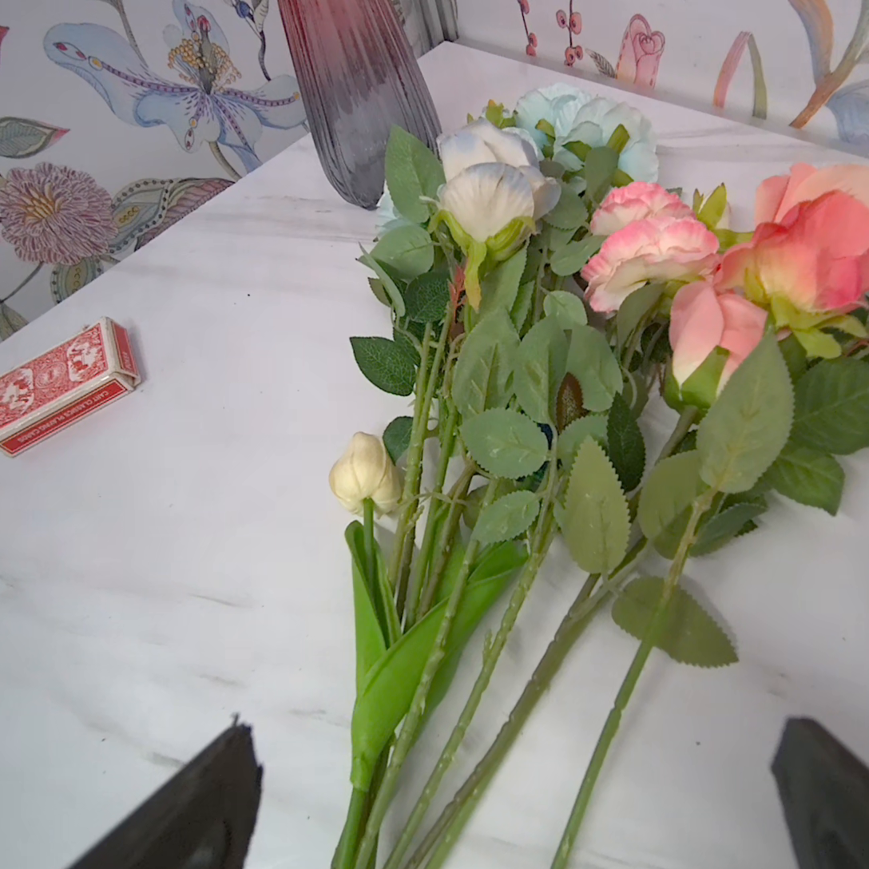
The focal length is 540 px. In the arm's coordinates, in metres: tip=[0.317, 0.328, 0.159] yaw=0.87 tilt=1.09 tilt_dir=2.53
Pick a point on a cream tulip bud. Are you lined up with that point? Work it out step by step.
Cream tulip bud: at (364, 474)
Going straight down, the gripper lands at: (574, 823)
Error right in the image ~ -0.097 m
Error up in the image ~ 0.138 m
Image right, in the arm's axes = (cos(yaw), sin(yaw)) = (cos(0.87), sin(0.87)) = (0.645, 0.764)
Image up, in the arm's axes = (-sin(yaw), cos(yaw)) = (-0.764, 0.645)
Move = error right * image right + error up * image up = -0.097 * (0.645, 0.764) + 0.138 * (-0.764, 0.645) = (-0.168, 0.015) m
New position = tip + move = (0.317, 0.328) + (-0.168, 0.015) = (0.149, 0.343) m
Distance to move = sqrt((-0.168)**2 + 0.015**2) = 0.169 m
Lined up (within 0.02 m)? 0.169 >= 0.02, so no
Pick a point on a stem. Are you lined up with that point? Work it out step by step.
Stem: at (700, 507)
Going straight down, the gripper lands at: (574, 823)
Error right in the image ~ 0.060 m
Error up in the image ~ 0.099 m
Image right, in the arm's axes = (cos(yaw), sin(yaw)) = (cos(0.87), sin(0.87)) = (0.645, 0.764)
Image up, in the arm's axes = (-sin(yaw), cos(yaw)) = (-0.764, 0.645)
Move = error right * image right + error up * image up = 0.060 * (0.645, 0.764) + 0.099 * (-0.764, 0.645) = (-0.037, 0.110) m
New position = tip + move = (0.317, 0.328) + (-0.037, 0.110) = (0.280, 0.438) m
Distance to move = sqrt((-0.037)**2 + 0.110**2) = 0.116 m
Lined up (within 0.02 m)? 0.116 >= 0.02, so no
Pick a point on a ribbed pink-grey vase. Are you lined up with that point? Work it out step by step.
Ribbed pink-grey vase: at (364, 91)
Going straight down, the gripper lands at: (574, 823)
Error right in the image ~ -0.120 m
Error up in the image ~ 0.405 m
Image right, in the arm's axes = (cos(yaw), sin(yaw)) = (cos(0.87), sin(0.87)) = (0.645, 0.764)
Image up, in the arm's axes = (-sin(yaw), cos(yaw)) = (-0.764, 0.645)
Move = error right * image right + error up * image up = -0.120 * (0.645, 0.764) + 0.405 * (-0.764, 0.645) = (-0.387, 0.170) m
New position = tip + move = (0.317, 0.328) + (-0.387, 0.170) = (-0.070, 0.498) m
Distance to move = sqrt((-0.387)**2 + 0.170**2) = 0.423 m
Lined up (within 0.02 m)? 0.423 >= 0.02, so no
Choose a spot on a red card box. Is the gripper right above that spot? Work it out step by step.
Red card box: at (81, 374)
Going straight down, the gripper lands at: (574, 823)
Error right in the image ~ -0.331 m
Error up in the image ~ 0.247 m
Image right, in the arm's axes = (cos(yaw), sin(yaw)) = (cos(0.87), sin(0.87)) = (0.645, 0.764)
Image up, in the arm's axes = (-sin(yaw), cos(yaw)) = (-0.764, 0.645)
Move = error right * image right + error up * image up = -0.331 * (0.645, 0.764) + 0.247 * (-0.764, 0.645) = (-0.402, -0.094) m
New position = tip + move = (0.317, 0.328) + (-0.402, -0.094) = (-0.085, 0.234) m
Distance to move = sqrt((-0.402)**2 + (-0.094)**2) = 0.413 m
Lined up (within 0.02 m)? 0.413 >= 0.02, so no
